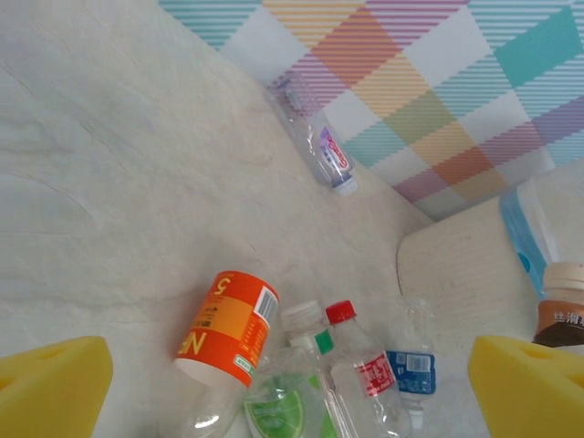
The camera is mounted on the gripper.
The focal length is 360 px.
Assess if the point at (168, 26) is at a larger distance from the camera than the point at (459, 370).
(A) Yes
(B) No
B
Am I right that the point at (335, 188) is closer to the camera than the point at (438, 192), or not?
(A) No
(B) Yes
B
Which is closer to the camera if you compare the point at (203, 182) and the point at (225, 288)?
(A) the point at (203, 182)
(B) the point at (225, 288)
B
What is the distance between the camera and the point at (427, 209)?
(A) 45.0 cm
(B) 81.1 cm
B
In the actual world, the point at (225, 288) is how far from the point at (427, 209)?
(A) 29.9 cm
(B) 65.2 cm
B
